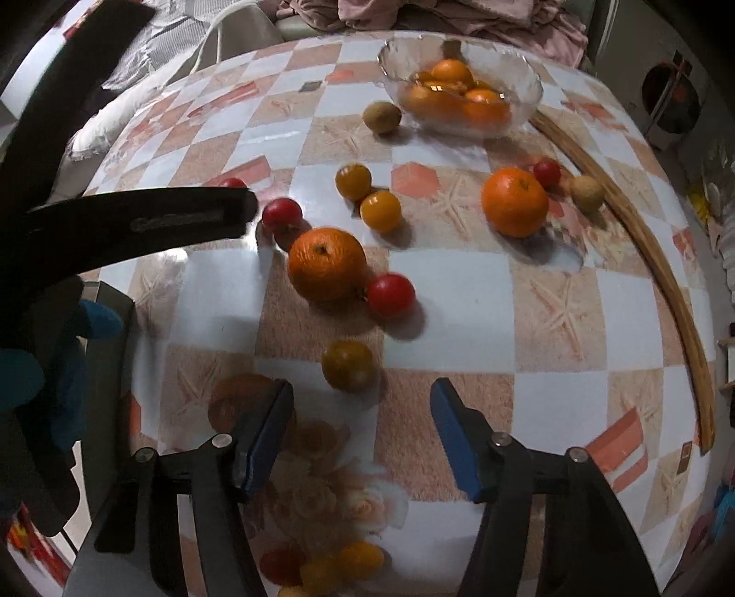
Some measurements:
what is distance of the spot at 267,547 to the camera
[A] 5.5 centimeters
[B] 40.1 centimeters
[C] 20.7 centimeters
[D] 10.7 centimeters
[D] 10.7 centimeters
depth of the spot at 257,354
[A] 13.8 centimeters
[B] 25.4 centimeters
[A] 13.8 centimeters
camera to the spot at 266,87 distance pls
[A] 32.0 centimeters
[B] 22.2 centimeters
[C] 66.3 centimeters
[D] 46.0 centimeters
[B] 22.2 centimeters
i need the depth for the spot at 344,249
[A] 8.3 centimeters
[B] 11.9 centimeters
[B] 11.9 centimeters
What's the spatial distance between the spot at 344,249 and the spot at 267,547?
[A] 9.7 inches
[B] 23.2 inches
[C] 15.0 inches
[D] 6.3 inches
[D] 6.3 inches
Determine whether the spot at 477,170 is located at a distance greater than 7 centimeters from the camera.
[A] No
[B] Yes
[B] Yes
